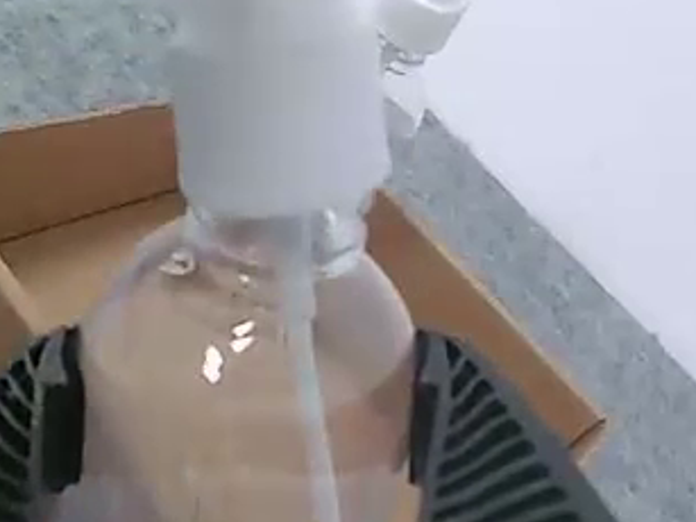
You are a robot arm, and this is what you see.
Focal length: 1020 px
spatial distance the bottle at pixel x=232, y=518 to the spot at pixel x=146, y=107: 201 millimetres
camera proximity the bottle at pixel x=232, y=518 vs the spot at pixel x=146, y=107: the bottle at pixel x=232, y=518
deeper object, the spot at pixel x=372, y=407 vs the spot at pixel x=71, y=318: the spot at pixel x=71, y=318
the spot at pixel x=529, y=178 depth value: 507 millimetres
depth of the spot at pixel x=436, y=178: 475 millimetres
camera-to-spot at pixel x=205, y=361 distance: 111 millimetres
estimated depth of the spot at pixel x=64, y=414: 115 millimetres
